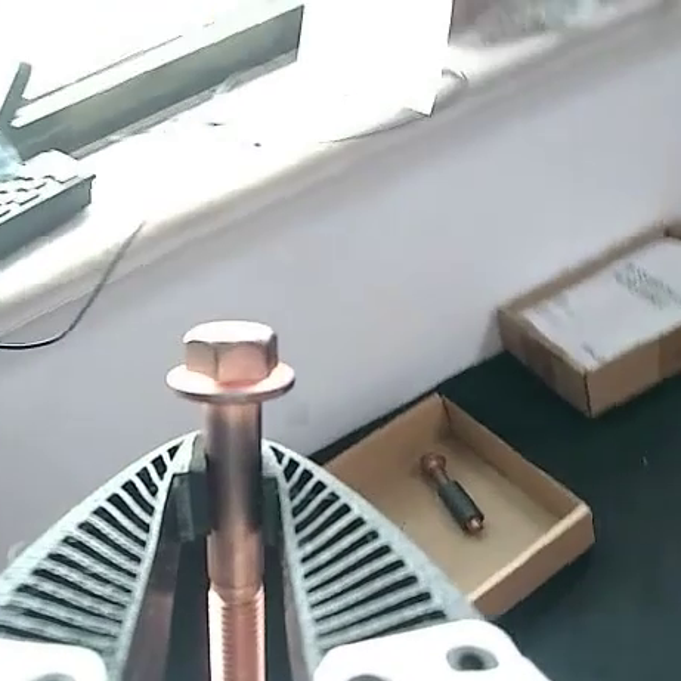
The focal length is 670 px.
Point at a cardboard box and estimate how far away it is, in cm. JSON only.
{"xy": [539, 528], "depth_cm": 48.3}
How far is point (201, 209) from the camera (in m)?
0.409
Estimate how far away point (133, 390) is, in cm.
47.3
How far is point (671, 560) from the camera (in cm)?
44.4
